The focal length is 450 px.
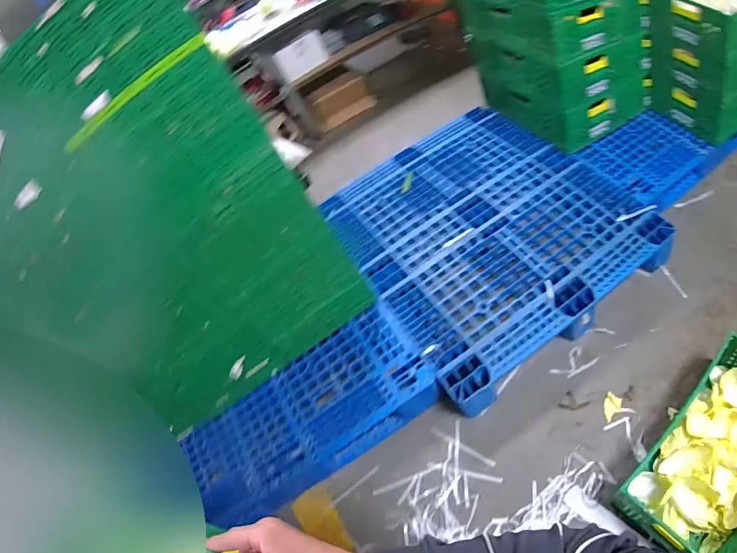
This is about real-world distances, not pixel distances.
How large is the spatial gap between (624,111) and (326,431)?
1.710 meters

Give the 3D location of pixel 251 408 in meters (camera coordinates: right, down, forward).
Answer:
(-0.406, 0.444, 1.451)

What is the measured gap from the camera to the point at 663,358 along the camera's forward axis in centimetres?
118.9

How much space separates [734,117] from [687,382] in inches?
47.75

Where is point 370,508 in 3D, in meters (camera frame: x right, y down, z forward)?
(-0.001, 0.708, 1.235)

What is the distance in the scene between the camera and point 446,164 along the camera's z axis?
181.1 centimetres

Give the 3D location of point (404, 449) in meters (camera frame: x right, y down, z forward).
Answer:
(0.110, 0.543, 1.331)

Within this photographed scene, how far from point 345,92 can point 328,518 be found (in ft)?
7.074

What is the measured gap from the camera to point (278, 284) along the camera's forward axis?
1.302m

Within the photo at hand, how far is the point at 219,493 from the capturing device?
1.305m

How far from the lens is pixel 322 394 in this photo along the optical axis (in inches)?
55.09

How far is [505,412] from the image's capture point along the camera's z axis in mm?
1291

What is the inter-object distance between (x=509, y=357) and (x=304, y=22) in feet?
6.588

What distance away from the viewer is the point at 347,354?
147.6 centimetres

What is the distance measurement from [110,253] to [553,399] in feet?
4.361

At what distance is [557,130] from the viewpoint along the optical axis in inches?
60.31

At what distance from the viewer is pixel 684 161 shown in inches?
57.13

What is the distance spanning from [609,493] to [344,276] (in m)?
1.054
